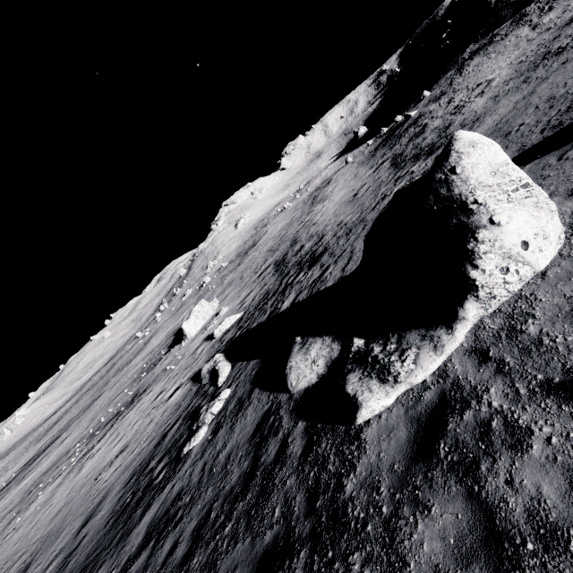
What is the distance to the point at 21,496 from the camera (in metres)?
26.1

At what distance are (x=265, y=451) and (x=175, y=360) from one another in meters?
23.4

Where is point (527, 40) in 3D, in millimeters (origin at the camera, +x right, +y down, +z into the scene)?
(24805, -25265, 29453)

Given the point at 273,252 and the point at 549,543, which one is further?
the point at 273,252

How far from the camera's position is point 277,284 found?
23.9 meters

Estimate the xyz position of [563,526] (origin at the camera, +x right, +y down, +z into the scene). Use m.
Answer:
(2.81, 2.43, 2.90)

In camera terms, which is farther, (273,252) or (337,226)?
(273,252)

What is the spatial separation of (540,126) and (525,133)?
493 mm

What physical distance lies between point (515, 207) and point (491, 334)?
264 centimetres

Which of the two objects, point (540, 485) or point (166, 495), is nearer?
point (540, 485)

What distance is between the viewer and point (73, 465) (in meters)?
23.1

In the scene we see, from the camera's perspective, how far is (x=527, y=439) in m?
3.66

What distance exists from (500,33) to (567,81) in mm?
37212

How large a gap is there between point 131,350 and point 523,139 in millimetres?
74633

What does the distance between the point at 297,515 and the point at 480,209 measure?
709 cm

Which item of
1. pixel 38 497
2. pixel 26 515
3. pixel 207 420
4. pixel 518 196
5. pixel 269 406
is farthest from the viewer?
pixel 38 497

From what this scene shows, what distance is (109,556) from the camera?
9.71 metres

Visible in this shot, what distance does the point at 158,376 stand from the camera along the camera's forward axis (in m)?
28.0

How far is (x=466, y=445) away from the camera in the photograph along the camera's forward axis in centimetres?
413

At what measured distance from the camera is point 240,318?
24062mm

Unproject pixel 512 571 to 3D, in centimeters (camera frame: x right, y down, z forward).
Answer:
(231, 291, 293)

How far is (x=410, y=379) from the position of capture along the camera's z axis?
575 centimetres

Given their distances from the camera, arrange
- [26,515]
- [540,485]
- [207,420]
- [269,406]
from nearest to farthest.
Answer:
[540,485], [269,406], [207,420], [26,515]
